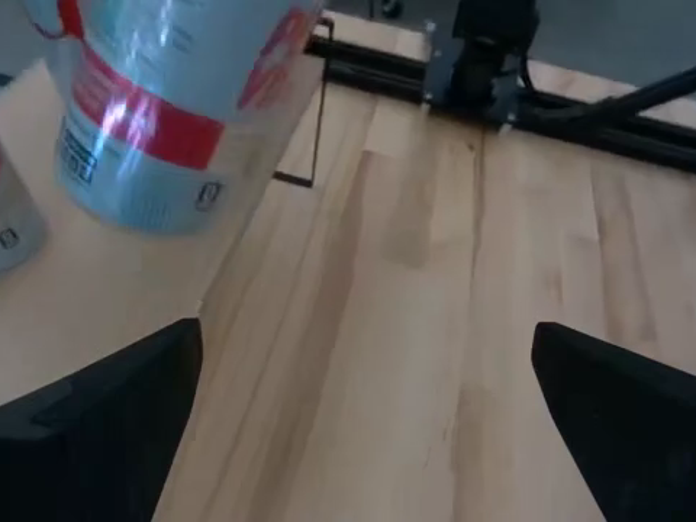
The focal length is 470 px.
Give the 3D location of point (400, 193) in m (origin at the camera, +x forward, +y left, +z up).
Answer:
(0.520, -0.058, 0.074)

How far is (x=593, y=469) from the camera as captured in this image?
0.088 meters

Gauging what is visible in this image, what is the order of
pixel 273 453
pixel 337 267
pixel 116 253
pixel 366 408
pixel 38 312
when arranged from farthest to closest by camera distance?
pixel 337 267
pixel 366 408
pixel 273 453
pixel 116 253
pixel 38 312

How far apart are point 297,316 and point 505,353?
187mm

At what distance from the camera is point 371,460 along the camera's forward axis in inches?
13.71

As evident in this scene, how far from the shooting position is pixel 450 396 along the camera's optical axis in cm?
38.7

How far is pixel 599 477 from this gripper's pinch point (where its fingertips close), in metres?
0.049

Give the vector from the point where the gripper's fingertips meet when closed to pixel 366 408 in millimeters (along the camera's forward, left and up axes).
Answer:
(262, -6, -96)

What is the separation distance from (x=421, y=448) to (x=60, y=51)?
1.139 ft

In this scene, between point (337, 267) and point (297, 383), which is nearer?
point (297, 383)

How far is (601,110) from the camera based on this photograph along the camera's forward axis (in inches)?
22.85

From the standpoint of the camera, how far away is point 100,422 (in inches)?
2.60

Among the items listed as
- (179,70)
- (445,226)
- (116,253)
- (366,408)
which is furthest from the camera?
(445,226)

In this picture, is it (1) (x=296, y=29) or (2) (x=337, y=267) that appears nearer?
(1) (x=296, y=29)

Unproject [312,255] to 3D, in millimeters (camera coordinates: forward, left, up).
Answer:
(453, 35, 5)

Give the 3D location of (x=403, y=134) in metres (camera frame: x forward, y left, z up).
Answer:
(0.585, -0.069, 0.157)

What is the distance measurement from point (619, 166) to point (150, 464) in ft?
2.189

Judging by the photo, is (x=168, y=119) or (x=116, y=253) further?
(x=116, y=253)

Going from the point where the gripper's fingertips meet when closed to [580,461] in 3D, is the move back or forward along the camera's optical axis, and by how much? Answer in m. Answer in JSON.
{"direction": "back", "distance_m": 0.018}

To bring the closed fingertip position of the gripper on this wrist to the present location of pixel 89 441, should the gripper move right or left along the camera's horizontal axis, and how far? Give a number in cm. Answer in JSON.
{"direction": "left", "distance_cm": 4.4}

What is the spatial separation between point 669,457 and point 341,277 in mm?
377

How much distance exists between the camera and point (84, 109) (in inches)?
5.21

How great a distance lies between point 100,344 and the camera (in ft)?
0.722

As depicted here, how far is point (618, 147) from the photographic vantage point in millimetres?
614

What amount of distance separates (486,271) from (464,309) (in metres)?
0.054

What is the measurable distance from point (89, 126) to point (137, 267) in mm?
128

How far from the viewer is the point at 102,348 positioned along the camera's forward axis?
0.718 ft
